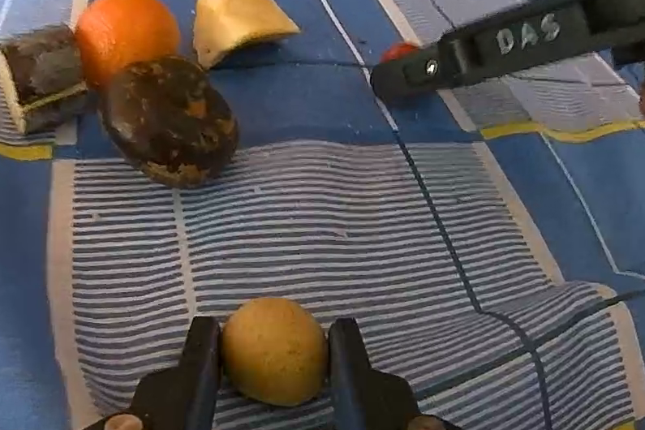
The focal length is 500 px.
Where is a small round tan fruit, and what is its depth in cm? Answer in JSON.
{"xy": [273, 360], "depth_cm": 11.3}
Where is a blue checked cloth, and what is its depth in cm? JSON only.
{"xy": [356, 204], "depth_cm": 17.6}
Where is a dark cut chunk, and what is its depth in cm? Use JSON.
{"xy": [41, 79], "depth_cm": 14.9}
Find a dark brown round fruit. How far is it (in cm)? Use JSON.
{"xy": [167, 121], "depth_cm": 14.7}
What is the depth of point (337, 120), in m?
0.202
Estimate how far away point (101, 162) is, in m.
0.167
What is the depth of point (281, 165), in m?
0.180
